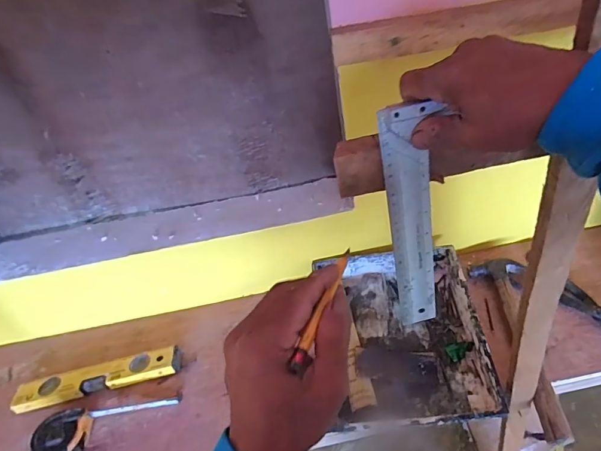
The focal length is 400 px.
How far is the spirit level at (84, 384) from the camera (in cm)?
74.3
